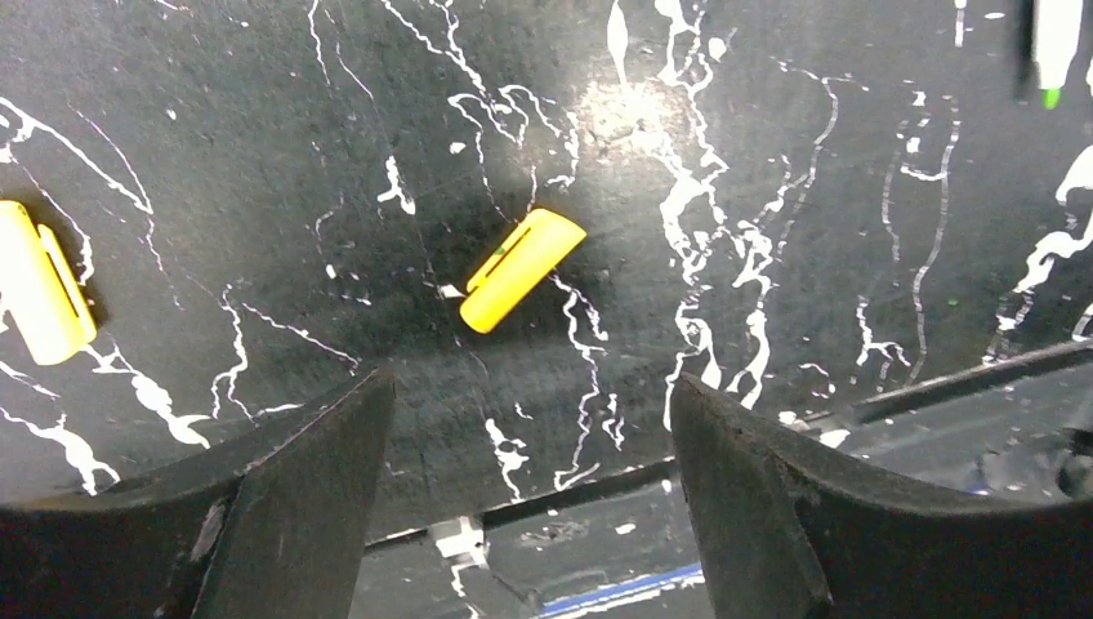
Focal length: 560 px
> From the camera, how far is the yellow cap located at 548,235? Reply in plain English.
From the lens, the yellow cap located at 548,235 is about 6.2 in away.
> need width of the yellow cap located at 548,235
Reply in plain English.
The yellow cap located at 548,235 is approximately 0.6 in in width.
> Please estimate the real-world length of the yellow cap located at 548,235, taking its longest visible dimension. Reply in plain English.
The longest visible dimension of the yellow cap located at 548,235 is 1.6 in.
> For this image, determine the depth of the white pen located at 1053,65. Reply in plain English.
The distance between the camera and the white pen located at 1053,65 comes out to 6.2 in.
